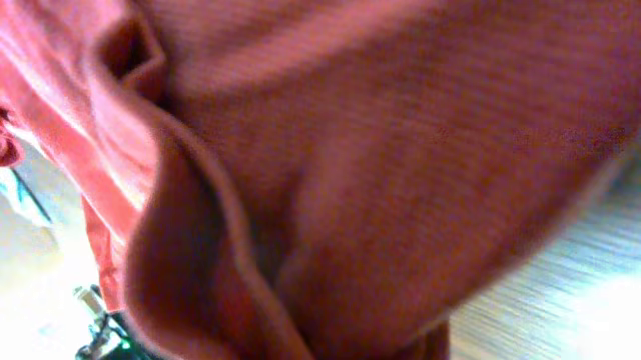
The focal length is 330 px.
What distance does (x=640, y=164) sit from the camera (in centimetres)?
5.8

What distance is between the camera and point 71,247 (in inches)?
24.21

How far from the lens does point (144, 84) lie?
130 mm

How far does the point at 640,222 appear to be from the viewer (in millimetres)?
59

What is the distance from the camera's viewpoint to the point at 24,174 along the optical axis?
0.55m

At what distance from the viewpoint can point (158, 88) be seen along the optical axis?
130mm

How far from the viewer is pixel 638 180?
0.06 metres
